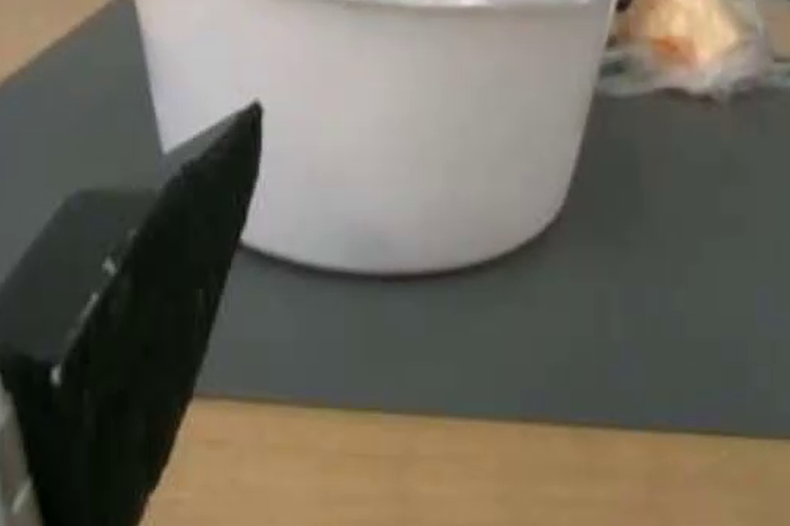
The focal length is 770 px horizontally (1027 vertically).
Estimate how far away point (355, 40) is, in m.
0.25
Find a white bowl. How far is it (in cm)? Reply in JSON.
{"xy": [369, 55], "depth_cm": 24.9}
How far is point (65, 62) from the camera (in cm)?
42.6
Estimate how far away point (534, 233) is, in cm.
32.6
